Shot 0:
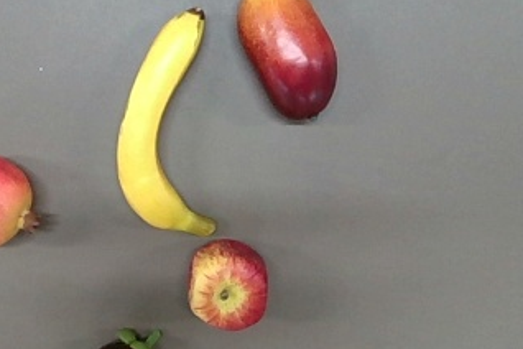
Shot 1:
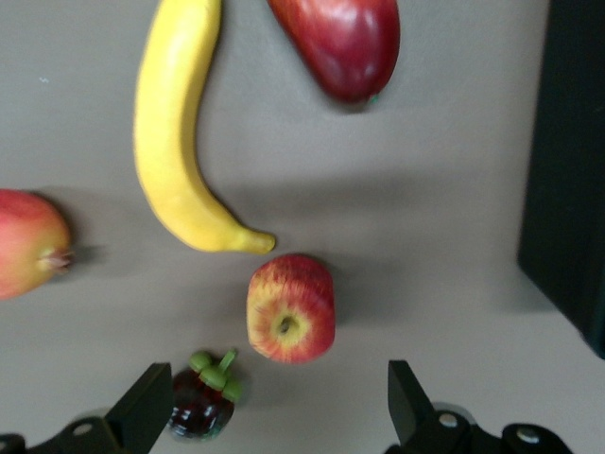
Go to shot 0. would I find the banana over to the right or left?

Left

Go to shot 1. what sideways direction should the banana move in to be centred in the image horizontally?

Right

